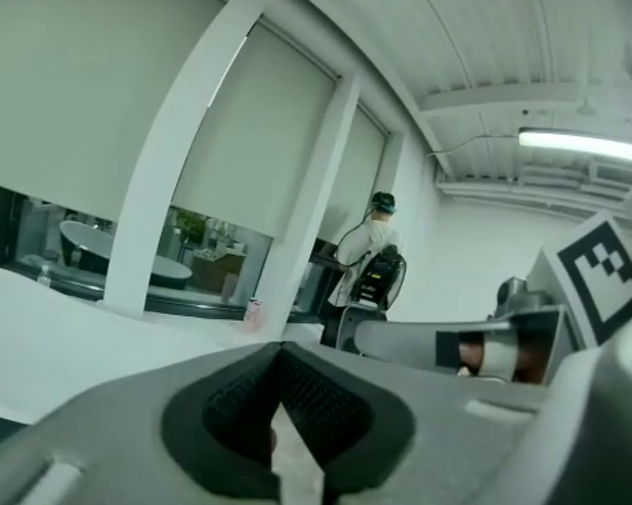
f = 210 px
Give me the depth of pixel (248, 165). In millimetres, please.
1133

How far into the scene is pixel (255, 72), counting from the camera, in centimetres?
98.5

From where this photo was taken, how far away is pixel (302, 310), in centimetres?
203.3

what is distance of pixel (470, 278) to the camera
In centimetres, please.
254.9

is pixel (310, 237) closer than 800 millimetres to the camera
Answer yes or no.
No.

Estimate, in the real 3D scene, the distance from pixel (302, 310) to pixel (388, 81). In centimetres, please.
224.3

